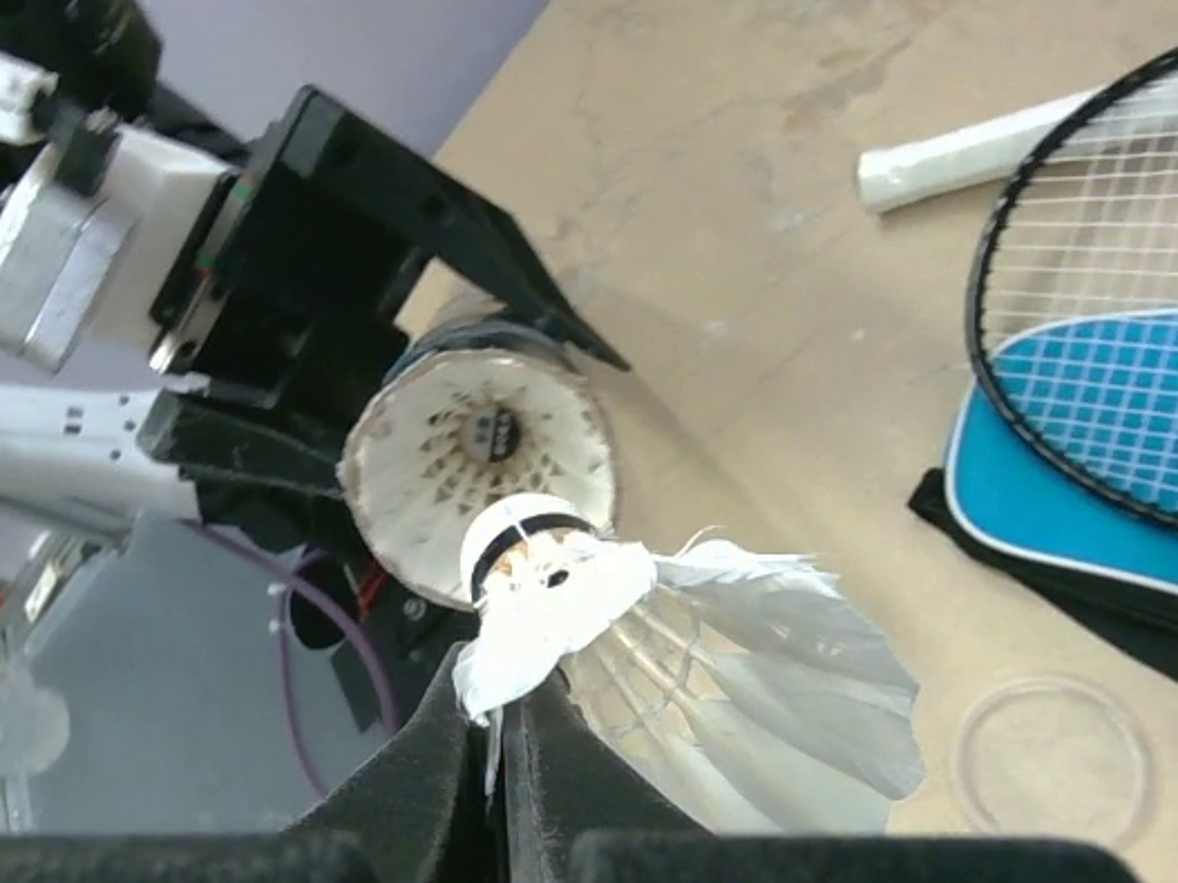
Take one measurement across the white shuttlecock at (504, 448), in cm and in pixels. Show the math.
Physical size ≈ 6.5 cm
Endpoints: (362, 531), (590, 398)
Size in pixels = sqrt((590 - 362)^2 + (531 - 398)^2) = 264 px
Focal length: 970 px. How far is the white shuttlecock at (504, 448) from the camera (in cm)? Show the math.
Depth = focal length * physical size / size in pixels = 970 * 6.5 / 264 = 23.9 cm
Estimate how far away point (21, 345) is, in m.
0.23
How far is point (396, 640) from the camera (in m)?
0.61
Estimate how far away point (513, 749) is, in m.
0.10
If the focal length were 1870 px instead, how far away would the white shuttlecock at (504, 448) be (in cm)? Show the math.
Depth = focal length * physical size / size in pixels = 1870 * 6.5 / 264 = 46.0 cm
